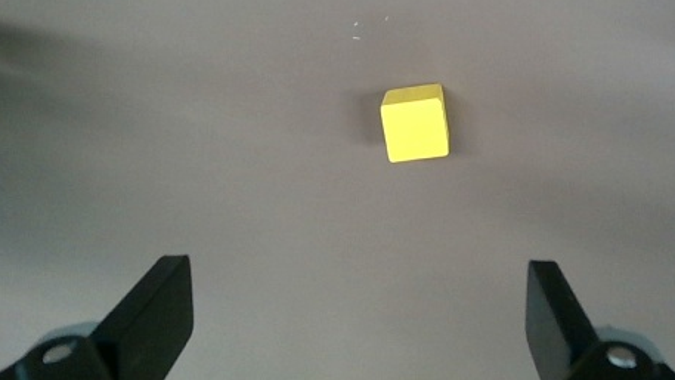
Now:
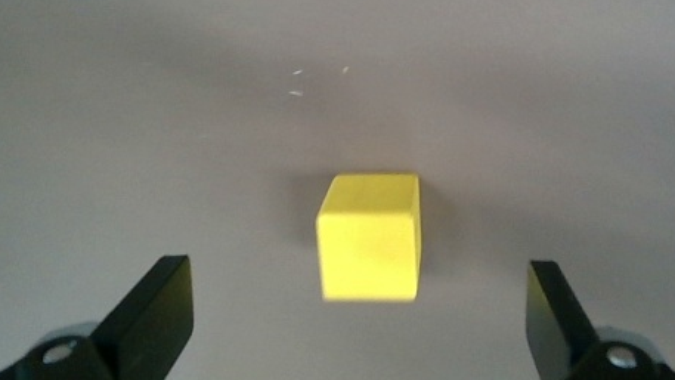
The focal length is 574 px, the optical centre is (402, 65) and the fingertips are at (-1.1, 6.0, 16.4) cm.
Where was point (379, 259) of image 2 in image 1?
[422, 131]
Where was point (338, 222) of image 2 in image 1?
[394, 108]
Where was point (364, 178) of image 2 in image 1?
[407, 88]
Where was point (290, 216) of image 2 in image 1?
[359, 122]
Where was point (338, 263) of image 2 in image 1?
[396, 136]
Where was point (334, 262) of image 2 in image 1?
[393, 135]
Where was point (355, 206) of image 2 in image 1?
[403, 99]
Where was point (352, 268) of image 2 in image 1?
[406, 138]
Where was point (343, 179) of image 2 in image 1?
[393, 91]
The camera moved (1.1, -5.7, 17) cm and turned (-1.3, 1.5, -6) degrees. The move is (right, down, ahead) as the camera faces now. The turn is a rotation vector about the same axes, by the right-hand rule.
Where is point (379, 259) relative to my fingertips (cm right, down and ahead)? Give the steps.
Match in image 1: (422, 131)
Lens distortion: small
Corrected for the turn = (422, 131) rotated by (1.3, -1.5, 6) degrees = (401, 119)
Shift in y = 119 - 259 = -140 px
Pixels from centre = 119 - 65 = 54 px
Depth = (focal length * move down - pixels from centre * move ahead) / shift = (574 * (-5.7) - 54 * 17) / (-140) = (-3271.8 - 918) / (-140) = -4189.8 / (-140) = 29.9 cm
Right of the camera = (x - centre x) * depth / focal length = (379 - 402) * 29.9 / 574 = -1.2 cm
Down from the camera = (y - centre y) * depth / focal length = (259 - 65) * 29.9 / 574 = 10.1 cm
Offset = (right, down, depth) - fingertips = (-1.2, 10.1, 29.9) - (-1.1, 6.0, 16.4) = (-0.1, 4.1, 13.5) cm
If I closed now, would that point be between the fingertips? no
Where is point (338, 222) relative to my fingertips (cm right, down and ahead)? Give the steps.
Match in image 1: (394, 108)
Lens distortion: small
Corrected for the turn = (394, 108) rotated by (1.3, -1.5, 6) degrees = (375, 93)
Shift in y = 93 - 222 = -129 px
Pixels from centre = 93 - 65 = 28 px
Depth = (focal length * move down - pixels from centre * move ahead) / shift = (574 * (-5.7) - 28 * 17) / (-129) = (-3271.8 - 476) / (-129) = -3747.8 / (-129) = 29.1 cm
Right of the camera = (x - centre x) * depth / focal length = (338 - 402) * 29.1 / 574 = -3.2 cm
Down from the camera = (y - centre y) * depth / focal length = (222 - 65) * 29.1 / 574 = 8.0 cm
Offset = (right, down, depth) - fingertips = (-3.2, 8.0, 29.1) - (-1.1, 6.0, 16.4) = (-2.1, 2.0, 12.7) cm
If I closed now, would that point be between the fingertips? no
